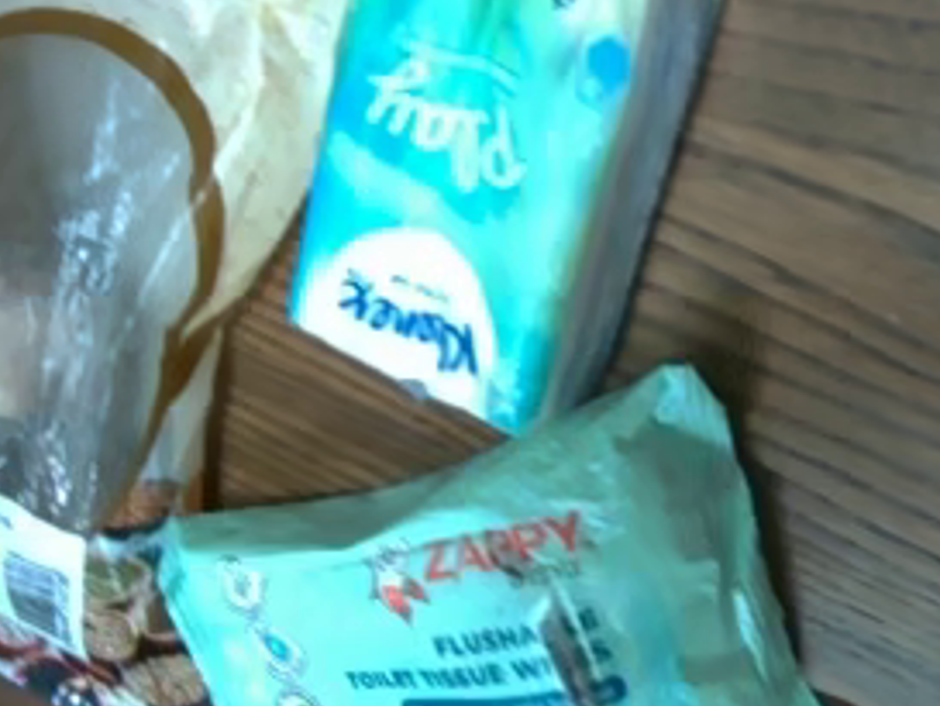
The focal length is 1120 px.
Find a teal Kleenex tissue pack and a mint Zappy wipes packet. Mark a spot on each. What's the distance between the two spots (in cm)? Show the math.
Teal Kleenex tissue pack: at (528, 32), depth ≈ 15.6 cm
Mint Zappy wipes packet: at (487, 642), depth ≈ 18.8 cm
Difference across the image ≈ 9.1 cm
Depth difference = 18.8 − 15.6 = 3.2 cm
Distance = √(difference across the image² + depth difference²) = √(9.1² + 3.2²) = 9.6 cm
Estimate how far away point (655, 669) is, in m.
0.181
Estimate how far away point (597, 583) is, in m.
0.178
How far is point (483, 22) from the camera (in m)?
0.158
